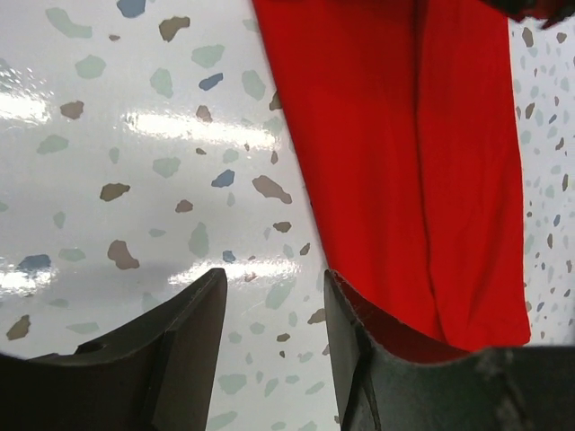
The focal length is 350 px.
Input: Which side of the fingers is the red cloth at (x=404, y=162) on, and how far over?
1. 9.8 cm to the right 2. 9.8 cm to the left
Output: 1
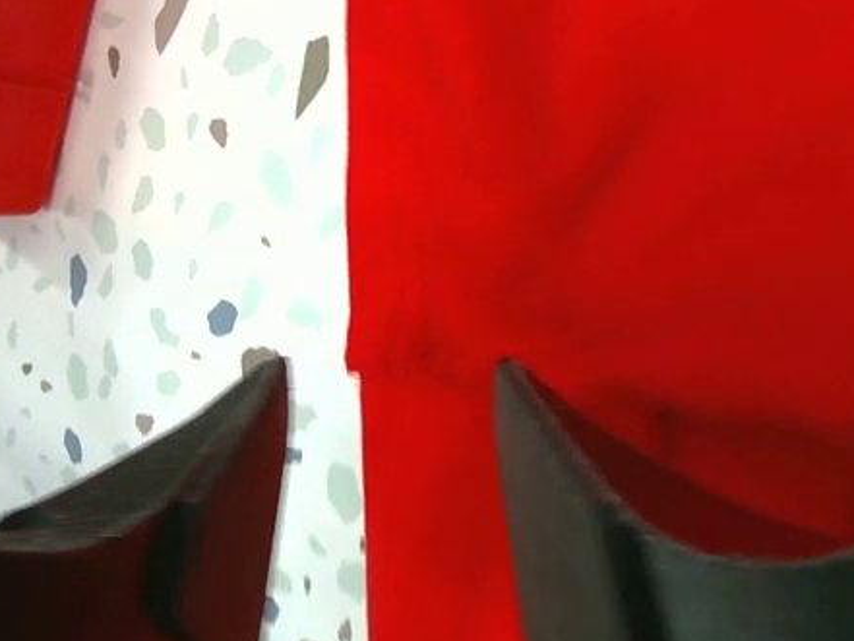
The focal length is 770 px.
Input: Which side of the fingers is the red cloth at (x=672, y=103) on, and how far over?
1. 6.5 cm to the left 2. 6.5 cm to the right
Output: 2
